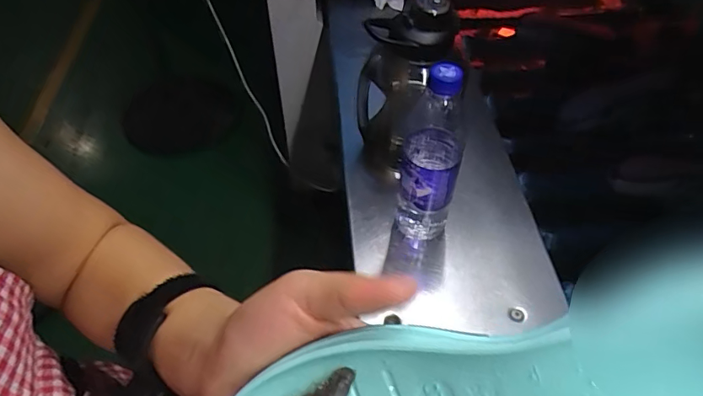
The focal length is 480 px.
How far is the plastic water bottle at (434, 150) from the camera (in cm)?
53.2
